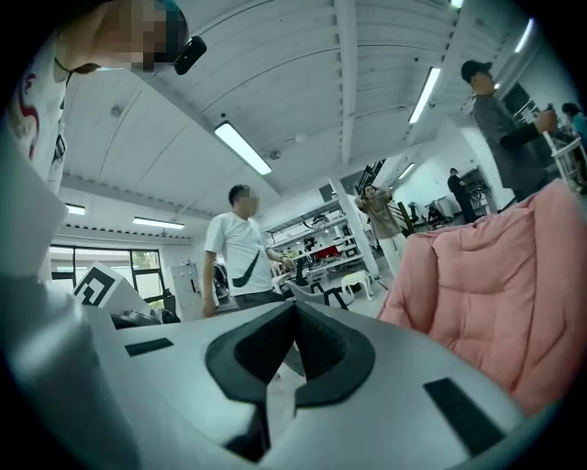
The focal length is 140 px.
- Let me check the distance from the surface at (x=297, y=150) to the surface at (x=239, y=240).
- 2.32 metres
- Is the surface at (x=397, y=140) nearer than 1.6 metres to the camera or not?
- Nope
- At what distance from the camera does the surface at (x=193, y=252) appear?
- 4.23 metres
- State how much farther from the camera the surface at (x=297, y=150) is than the surface at (x=383, y=208).
- 0.72 metres
